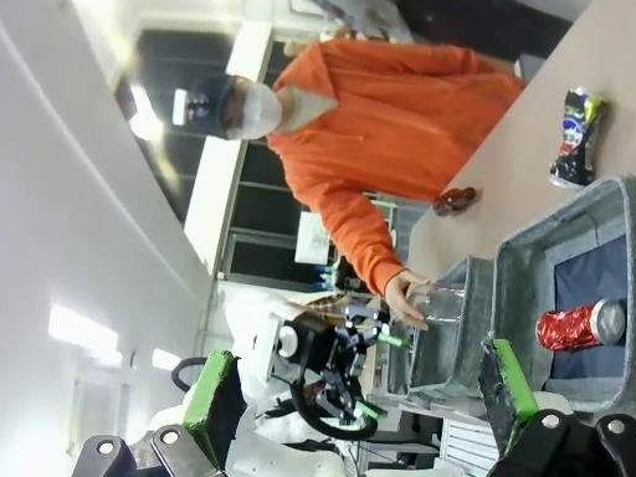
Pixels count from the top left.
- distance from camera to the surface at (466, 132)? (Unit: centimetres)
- 106.6cm
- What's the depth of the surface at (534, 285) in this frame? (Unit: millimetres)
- 600mm
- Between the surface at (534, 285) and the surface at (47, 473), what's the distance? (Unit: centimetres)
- 273.2cm
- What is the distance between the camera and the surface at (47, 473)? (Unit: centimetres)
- 206.9cm
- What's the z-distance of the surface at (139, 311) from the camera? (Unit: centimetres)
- 360.0cm
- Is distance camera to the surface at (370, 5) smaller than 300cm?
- yes
